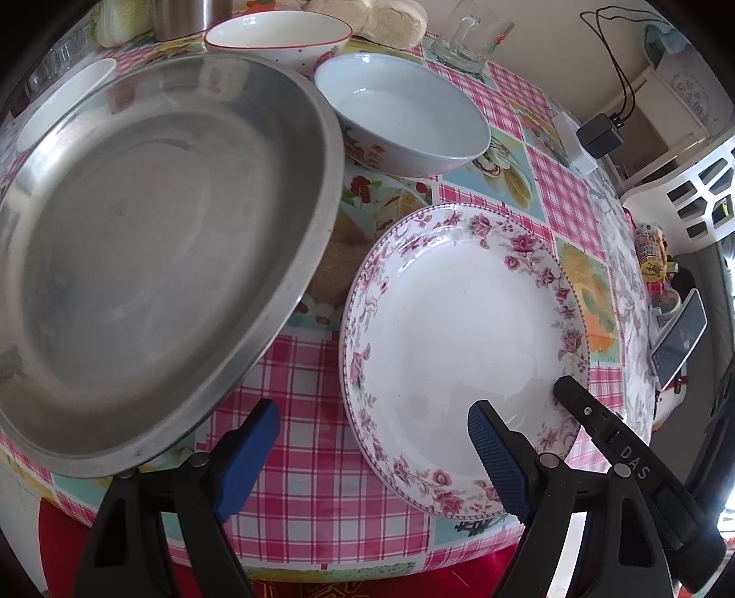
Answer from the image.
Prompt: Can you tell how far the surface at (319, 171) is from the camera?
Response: 9.6 centimeters

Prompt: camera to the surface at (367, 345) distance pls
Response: 13.6 centimeters

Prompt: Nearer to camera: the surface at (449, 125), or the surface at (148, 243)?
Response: the surface at (148, 243)

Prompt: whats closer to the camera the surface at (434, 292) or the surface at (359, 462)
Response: the surface at (359, 462)

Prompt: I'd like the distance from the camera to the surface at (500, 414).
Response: 15.7 centimeters

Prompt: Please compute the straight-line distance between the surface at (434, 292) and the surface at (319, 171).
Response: 9.3 centimeters

